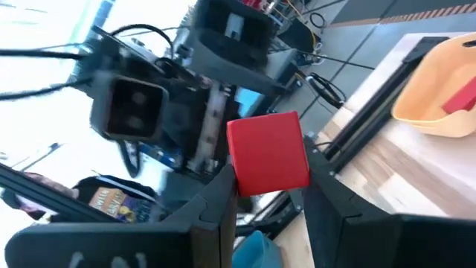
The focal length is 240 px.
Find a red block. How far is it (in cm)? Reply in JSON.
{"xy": [265, 137], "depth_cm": 9.6}
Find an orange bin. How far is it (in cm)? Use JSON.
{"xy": [445, 71], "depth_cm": 41.0}
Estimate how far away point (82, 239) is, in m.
0.035
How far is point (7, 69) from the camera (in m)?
2.509
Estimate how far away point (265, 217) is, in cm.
64.0
